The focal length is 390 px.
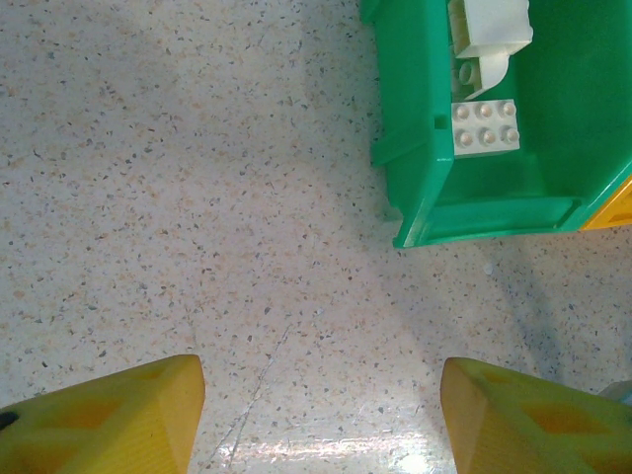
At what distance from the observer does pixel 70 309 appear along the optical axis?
0.20 m

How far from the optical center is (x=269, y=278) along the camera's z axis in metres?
0.23

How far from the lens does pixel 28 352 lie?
0.20 metres

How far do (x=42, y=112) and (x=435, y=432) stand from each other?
11.81 inches

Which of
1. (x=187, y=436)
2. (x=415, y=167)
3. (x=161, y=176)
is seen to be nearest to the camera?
(x=187, y=436)

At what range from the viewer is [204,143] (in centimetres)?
22.1

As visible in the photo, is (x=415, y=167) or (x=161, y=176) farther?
(x=161, y=176)

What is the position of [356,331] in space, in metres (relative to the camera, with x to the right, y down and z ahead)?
(0.025, 0.059, 0.238)

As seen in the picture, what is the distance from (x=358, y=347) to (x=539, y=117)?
0.19 meters

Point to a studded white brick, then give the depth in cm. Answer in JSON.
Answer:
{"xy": [484, 126], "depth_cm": 23.4}

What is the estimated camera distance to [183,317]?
0.22m

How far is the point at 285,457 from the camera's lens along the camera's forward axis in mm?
228

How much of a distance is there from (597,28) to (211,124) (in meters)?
0.22

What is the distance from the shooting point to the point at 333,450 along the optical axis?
0.23 m

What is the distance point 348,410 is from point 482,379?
0.18 meters

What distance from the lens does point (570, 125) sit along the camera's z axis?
0.23 m

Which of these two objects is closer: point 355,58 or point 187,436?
point 187,436

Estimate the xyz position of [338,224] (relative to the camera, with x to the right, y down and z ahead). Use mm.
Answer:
(14, -7, 237)
